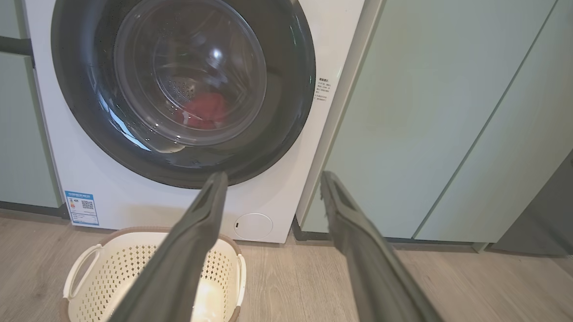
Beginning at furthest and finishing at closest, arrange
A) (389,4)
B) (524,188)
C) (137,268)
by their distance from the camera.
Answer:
(524,188) > (137,268) > (389,4)

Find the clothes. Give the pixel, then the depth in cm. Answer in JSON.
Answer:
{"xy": [202, 111], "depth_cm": 53.6}

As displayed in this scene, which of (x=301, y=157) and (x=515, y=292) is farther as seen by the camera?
(x=515, y=292)

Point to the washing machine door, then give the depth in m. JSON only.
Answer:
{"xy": [183, 79], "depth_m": 0.502}

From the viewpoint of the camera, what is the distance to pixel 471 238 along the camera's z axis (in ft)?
3.061

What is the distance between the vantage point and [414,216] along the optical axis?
0.808 meters

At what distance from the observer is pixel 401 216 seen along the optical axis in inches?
31.47

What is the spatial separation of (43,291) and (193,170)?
17.59 inches

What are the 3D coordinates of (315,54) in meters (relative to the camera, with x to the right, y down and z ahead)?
(0.059, -0.218, 0.482)

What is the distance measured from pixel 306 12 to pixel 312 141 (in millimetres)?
277

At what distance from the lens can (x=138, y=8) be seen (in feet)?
1.351

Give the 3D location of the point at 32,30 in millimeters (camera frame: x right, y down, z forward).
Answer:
(-471, -241, 393)

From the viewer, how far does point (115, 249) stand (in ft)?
1.719

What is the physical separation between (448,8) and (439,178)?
0.467m

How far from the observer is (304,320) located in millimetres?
609

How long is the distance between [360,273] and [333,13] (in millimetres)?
497

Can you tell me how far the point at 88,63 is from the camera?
0.430 meters

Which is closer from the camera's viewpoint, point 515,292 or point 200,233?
point 200,233

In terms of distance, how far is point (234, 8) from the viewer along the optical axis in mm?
416
